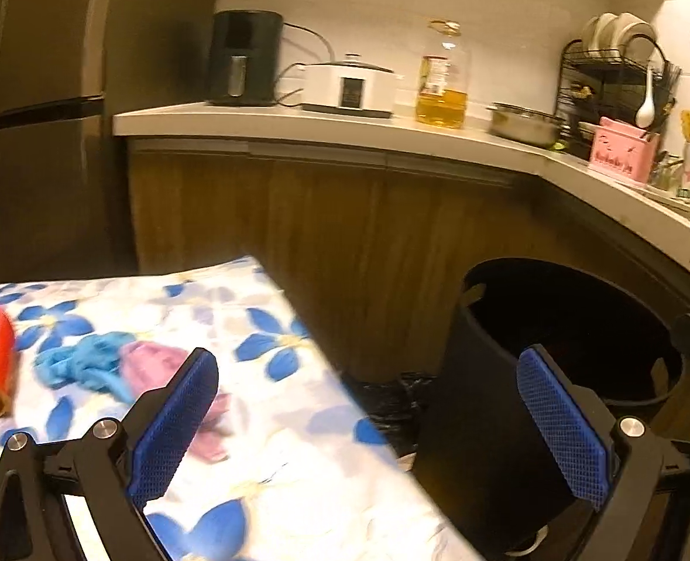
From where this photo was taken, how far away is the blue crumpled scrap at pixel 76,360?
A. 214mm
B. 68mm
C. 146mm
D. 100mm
A.
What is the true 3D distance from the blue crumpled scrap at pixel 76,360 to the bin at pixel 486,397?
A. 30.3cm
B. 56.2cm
A.
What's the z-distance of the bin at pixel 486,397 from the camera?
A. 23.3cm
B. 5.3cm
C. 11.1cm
A.
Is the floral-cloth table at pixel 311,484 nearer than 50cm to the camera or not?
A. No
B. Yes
B.
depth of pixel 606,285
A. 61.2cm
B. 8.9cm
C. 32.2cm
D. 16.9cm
C.
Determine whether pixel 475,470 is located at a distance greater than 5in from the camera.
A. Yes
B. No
A.
